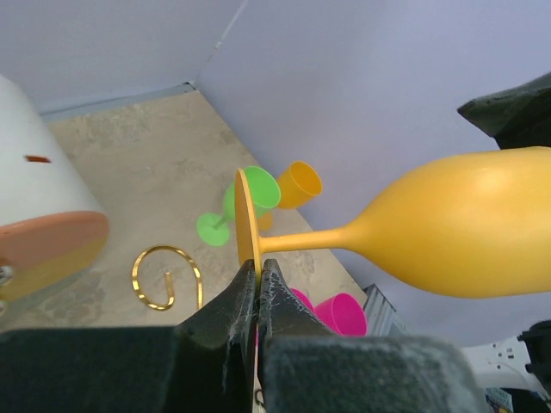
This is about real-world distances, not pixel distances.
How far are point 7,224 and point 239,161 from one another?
621 mm

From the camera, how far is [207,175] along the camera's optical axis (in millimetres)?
739

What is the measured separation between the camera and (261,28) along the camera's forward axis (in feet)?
2.506

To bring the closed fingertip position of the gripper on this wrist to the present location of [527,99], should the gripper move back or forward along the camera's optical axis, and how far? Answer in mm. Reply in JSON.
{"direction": "forward", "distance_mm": 78}

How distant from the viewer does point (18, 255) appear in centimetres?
26.5

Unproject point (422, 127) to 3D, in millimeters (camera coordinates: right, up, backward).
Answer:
(294, 169, -688)

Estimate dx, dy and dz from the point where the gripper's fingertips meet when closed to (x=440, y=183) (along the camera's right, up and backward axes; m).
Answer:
(0.084, 0.037, -0.010)

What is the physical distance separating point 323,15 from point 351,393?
2.586 ft

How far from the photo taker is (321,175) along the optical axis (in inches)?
33.10

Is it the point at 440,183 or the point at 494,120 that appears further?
the point at 494,120

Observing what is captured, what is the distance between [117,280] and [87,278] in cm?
4.2

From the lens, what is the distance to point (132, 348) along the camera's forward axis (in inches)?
1.26

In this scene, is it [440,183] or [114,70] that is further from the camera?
[114,70]

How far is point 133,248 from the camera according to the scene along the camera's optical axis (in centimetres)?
55.1

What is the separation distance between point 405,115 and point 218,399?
2.396 feet

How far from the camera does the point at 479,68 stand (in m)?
0.602

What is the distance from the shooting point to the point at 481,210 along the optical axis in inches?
5.78

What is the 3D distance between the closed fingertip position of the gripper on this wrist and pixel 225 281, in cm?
50.6

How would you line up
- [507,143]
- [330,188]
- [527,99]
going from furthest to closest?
[330,188]
[507,143]
[527,99]

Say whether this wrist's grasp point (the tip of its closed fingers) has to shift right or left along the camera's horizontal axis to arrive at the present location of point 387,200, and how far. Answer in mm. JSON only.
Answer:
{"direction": "right", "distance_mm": 63}

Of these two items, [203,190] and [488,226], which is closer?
[488,226]

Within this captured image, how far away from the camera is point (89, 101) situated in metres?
0.644

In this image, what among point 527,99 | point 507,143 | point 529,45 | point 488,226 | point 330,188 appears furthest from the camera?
point 330,188

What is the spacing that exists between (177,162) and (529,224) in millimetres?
654

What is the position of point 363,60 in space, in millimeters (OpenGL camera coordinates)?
(174, 308, -690)

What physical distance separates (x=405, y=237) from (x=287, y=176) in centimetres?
51.6

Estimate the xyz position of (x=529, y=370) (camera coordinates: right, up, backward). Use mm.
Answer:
(348, -225, -463)
